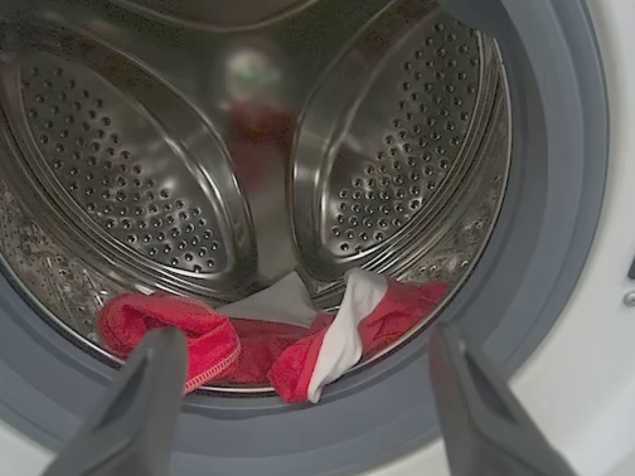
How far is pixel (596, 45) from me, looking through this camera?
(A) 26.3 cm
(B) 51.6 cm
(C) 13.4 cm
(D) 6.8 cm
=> A
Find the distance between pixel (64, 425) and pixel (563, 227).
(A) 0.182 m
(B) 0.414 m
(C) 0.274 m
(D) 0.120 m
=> C
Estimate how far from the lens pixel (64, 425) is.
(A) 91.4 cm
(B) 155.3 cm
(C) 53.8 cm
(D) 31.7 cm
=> D
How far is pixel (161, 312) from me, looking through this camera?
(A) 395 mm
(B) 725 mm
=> A
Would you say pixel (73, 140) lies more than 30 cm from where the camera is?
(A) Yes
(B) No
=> A
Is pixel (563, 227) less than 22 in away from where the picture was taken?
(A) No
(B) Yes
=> B
